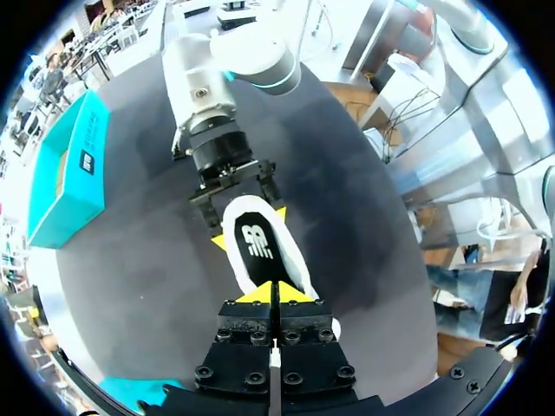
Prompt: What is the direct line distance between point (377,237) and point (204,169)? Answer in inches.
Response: They're about 13.4 in apart.

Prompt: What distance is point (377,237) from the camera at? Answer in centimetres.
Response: Somewhere near 33.5 cm.

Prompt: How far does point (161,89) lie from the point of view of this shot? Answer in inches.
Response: I'd estimate 14.6 in.

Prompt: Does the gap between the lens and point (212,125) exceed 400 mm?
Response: No.

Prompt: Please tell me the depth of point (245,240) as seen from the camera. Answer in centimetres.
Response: Roughly 26.7 cm.

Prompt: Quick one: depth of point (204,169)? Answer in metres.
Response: I'd estimate 0.180 m.

